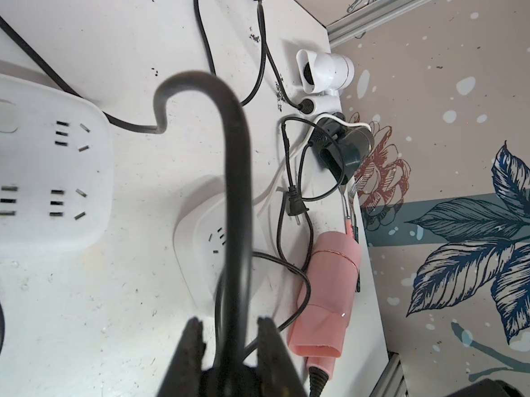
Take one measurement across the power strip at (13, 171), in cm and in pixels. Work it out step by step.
Real size ≈ 9.7 cm
Edges: (6, 258), (21, 78)
Size in pixels = sqrt((21 - 6)^2 + (258 - 78)^2) = 181 px
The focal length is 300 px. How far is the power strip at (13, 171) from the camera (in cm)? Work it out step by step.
Depth = focal length * real size / size in pixels = 300 * 9.7 / 181 = 16.1 cm
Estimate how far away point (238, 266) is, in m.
0.075
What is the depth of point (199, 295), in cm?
27.1
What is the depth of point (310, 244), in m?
0.464
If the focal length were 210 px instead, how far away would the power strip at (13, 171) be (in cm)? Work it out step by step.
Depth = focal length * real size / size in pixels = 210 * 9.7 / 181 = 11.3 cm
